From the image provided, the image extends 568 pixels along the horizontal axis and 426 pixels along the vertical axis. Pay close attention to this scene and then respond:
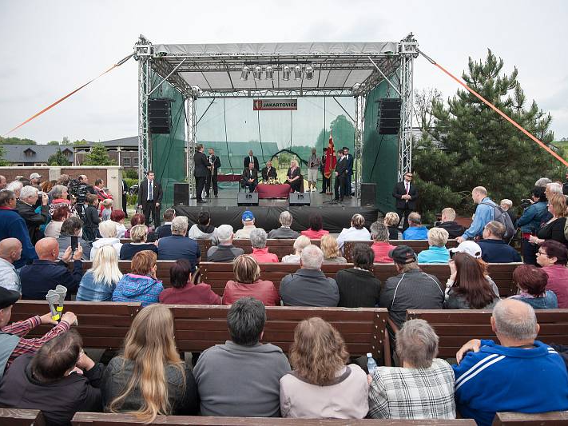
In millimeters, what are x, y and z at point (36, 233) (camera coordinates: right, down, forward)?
(-3042, 255, 4978)

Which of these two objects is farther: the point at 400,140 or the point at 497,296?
the point at 400,140

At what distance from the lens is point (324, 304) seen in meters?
2.91

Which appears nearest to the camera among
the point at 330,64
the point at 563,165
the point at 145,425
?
the point at 145,425

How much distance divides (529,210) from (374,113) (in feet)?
26.0

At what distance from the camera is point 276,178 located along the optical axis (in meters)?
12.0

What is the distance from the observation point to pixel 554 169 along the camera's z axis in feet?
29.9

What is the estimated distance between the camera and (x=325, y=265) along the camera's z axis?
141 inches

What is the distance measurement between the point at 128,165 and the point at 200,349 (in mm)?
69267

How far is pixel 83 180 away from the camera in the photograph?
7932 millimetres

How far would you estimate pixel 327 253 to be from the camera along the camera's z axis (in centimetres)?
377

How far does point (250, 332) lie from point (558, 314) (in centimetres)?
197

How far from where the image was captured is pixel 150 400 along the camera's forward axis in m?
1.52

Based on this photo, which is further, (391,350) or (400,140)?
(400,140)

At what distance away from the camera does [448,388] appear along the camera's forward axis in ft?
5.39

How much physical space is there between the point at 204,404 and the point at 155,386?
26 centimetres

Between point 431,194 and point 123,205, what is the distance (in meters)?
9.06

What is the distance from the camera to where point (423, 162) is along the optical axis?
9.62 m

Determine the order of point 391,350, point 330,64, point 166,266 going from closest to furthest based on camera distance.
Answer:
point 391,350 < point 166,266 < point 330,64

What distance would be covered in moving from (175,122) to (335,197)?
5214 millimetres

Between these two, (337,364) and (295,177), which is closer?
(337,364)

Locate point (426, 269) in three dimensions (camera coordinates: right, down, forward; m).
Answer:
(1.26, 0.50, 3.53)

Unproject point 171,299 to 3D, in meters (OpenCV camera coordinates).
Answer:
(-0.78, 0.60, 2.79)
